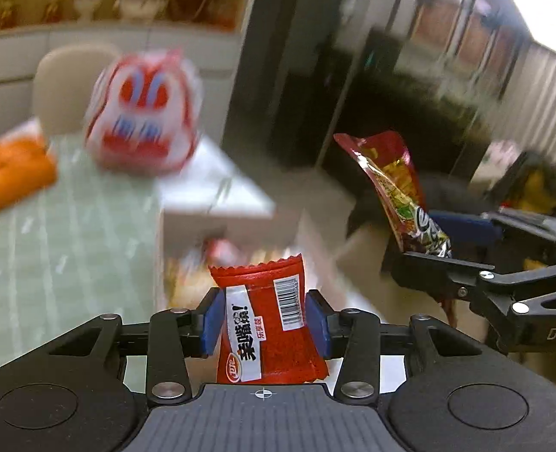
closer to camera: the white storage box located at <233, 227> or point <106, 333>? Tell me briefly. Point <106, 333> is closest.
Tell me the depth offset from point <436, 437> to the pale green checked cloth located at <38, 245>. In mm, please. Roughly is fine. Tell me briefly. My estimate is 303 mm.
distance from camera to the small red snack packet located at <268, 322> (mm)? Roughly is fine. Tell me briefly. Roughly 141 mm from the viewpoint.
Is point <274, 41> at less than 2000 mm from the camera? no
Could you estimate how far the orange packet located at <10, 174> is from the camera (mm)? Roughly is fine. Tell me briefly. Maybe 360 mm.
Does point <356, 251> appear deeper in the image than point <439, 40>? no
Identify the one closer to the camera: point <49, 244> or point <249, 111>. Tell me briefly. Should be point <49, 244>.
